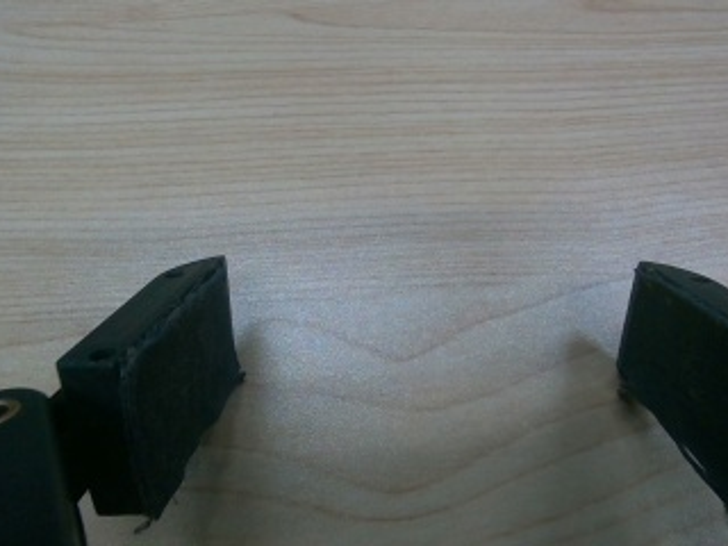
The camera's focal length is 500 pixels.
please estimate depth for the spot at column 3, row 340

0.116 metres

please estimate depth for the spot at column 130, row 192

0.133 metres

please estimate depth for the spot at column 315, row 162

0.135 metres

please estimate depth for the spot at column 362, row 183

0.131 metres

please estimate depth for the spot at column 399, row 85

0.146 metres

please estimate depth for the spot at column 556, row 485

0.100 metres

